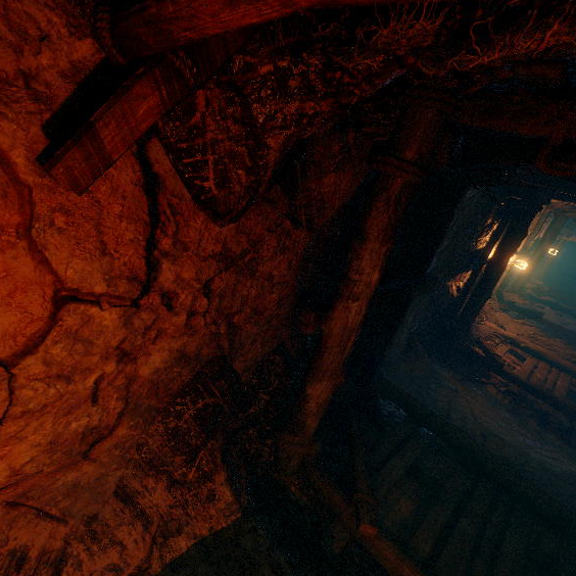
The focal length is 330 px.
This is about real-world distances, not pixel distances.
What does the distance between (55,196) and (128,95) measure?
72 cm

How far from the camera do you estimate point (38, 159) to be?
1.33m

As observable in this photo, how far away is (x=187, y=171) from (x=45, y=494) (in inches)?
113

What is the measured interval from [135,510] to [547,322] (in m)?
14.6

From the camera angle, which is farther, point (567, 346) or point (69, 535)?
point (567, 346)

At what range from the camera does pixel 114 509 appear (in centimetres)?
310

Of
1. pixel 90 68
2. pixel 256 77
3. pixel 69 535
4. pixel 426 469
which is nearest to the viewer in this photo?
pixel 90 68

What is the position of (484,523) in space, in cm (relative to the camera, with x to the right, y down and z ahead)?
(261, 314, 445)

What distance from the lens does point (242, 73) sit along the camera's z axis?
5.84 ft

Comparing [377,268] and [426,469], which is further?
[426,469]

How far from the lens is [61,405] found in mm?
2187

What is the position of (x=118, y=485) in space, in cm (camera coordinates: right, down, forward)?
(-165, 193, 309)

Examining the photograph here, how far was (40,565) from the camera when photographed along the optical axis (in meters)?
2.63

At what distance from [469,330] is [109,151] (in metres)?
8.76

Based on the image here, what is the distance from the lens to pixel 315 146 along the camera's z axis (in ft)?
8.75

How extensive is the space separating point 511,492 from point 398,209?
4.88 metres

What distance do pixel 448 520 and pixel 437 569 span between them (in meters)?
0.72

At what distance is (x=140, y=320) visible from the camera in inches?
95.1

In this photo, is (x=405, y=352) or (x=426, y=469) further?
(x=405, y=352)

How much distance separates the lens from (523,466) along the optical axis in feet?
18.2

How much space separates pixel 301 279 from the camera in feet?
11.7

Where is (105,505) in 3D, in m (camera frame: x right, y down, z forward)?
(-1.78, 2.12, 3.08)

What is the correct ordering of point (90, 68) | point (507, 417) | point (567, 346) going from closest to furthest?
1. point (90, 68)
2. point (507, 417)
3. point (567, 346)
